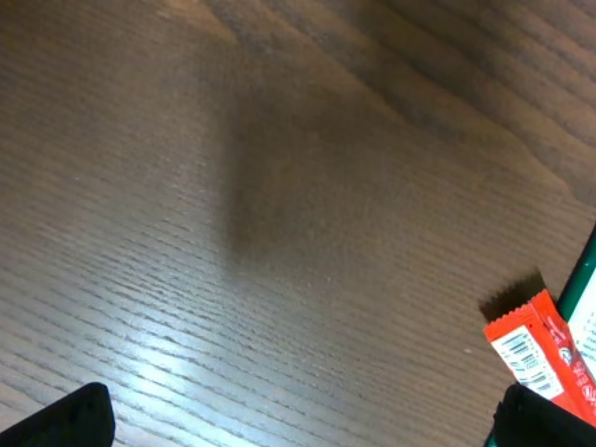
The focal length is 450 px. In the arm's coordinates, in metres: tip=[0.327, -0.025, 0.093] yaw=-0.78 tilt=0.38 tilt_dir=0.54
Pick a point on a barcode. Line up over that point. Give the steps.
Barcode: at (517, 349)
Going straight down, the gripper lands at: (275, 307)
Gap right in the picture ≈ 0.103 m
Gap up in the picture ≈ -0.016 m
Picture right, in the arm's axes = (cos(yaw), sin(yaw)) = (cos(-0.78), sin(-0.78)) = (0.711, -0.703)
Picture up, in the arm's axes = (-sin(yaw), cos(yaw)) = (0.703, 0.711)
Move = gap right × picture right + gap up × picture up = 0.103 × (0.711, -0.703) + (-0.016) × (0.703, 0.711) = (0.062, -0.084) m
Target = tip + move = (0.327, -0.025) + (0.062, -0.084) = (0.389, -0.109) m
Length of the move = √(0.062² + (-0.084)²) = 0.104 m
Lined up already (within 0.02 m)? 0.104 ≥ 0.02, so no
